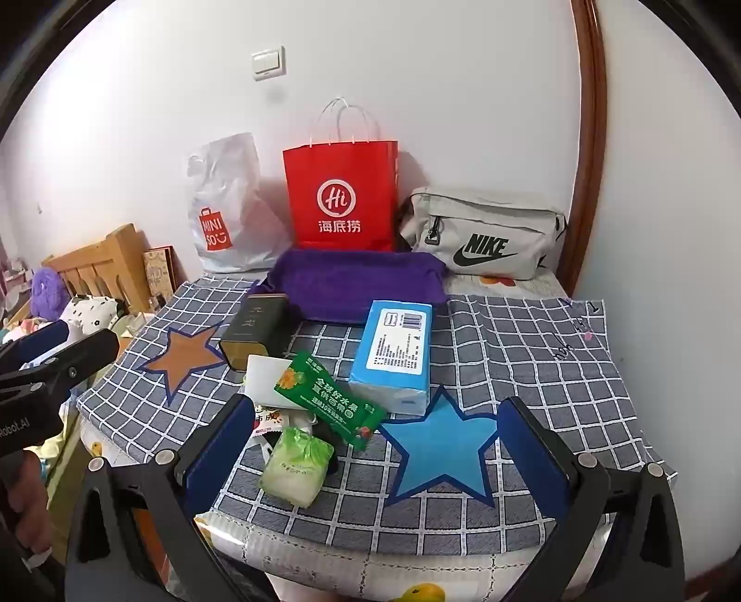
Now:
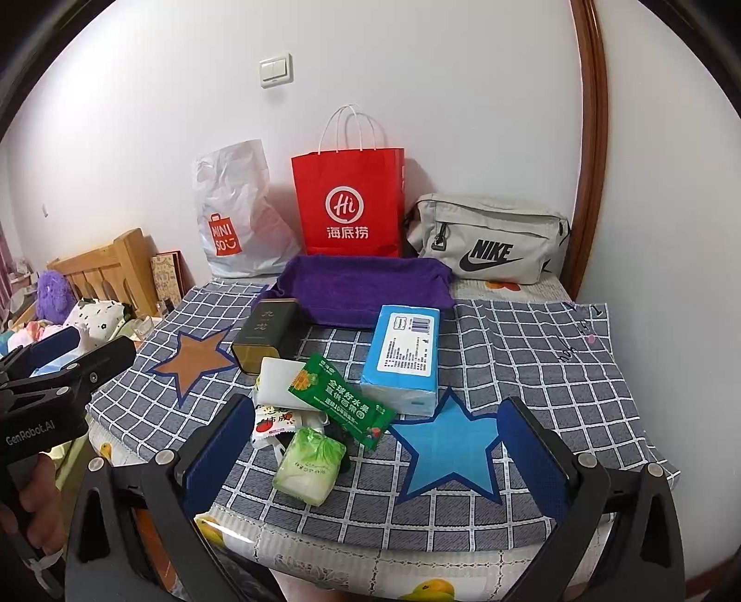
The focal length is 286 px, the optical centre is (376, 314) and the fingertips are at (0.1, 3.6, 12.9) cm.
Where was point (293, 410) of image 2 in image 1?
[281, 408]
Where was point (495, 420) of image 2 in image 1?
[490, 419]
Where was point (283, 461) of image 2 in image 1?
[270, 462]
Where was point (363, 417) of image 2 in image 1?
[352, 416]
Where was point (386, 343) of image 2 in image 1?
[376, 340]
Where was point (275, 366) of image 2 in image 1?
[261, 364]
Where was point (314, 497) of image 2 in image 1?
[302, 498]
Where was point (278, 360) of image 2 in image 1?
[264, 357]
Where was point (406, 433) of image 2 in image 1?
[397, 433]
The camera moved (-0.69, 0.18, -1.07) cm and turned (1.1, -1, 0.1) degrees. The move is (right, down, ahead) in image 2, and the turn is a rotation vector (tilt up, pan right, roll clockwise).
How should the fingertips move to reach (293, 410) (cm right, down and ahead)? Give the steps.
Same point in image 1: (281, 408)
Lens distortion: small
Without the rotation = (281, 408) rotated by (-1.1, 1, -0.1) degrees = (286, 414)
Disparity in x = 286 - 293 = -7 px, too small to triangulate
Estimated depth ≈ 32.0 cm
Right of the camera ≈ -9.9 cm
Down from the camera ≈ 11.4 cm
From the fingertips = (right, down, depth) - fingertips = (-9.9, 11.4, 32.0) - (0.1, 3.6, 12.9) = (-10.0, 7.8, 19.1) cm
Between the fingers? no
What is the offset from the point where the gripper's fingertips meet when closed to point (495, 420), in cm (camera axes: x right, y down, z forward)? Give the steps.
Same point in image 1: (490, 419)
Lens distortion: too large to triangulate
Estimated depth ≈ 30.9 cm
Right of the camera ≈ 14.5 cm
Down from the camera ≈ 12.9 cm
From the fingertips = (right, down, depth) - fingertips = (14.5, 12.9, 30.9) - (0.1, 3.6, 12.9) = (14.4, 9.3, 18.0) cm
Between the fingers? no
